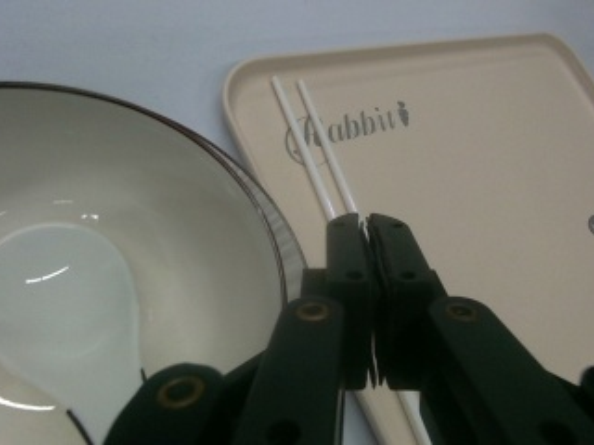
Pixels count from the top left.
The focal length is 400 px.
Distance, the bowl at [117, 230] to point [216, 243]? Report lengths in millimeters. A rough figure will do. ~43 millimetres
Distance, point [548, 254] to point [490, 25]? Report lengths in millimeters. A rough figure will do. ~232 millimetres
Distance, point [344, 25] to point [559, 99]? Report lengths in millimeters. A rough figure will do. ~228 millimetres
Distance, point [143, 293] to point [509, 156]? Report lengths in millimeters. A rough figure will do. ~273 millimetres
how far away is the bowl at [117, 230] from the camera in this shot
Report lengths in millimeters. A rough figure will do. ~173 millimetres
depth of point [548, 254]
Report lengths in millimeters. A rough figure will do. ~274 millimetres
